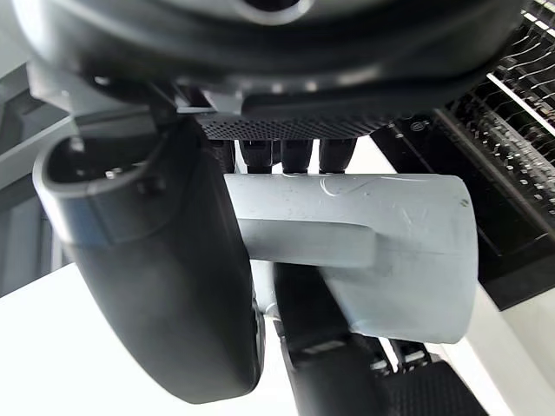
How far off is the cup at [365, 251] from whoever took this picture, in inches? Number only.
3.3
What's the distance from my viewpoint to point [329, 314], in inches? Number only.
2.9
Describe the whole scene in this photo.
A black robotic hand with several fingers is gripping a smooth, pale blue-grey cup by its handle, above a bright white surface. At the upper right is a dark area with a metal wire rack, and grey panels are visible at the left edge.
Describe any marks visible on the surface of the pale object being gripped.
Fine, light scratch-like marks
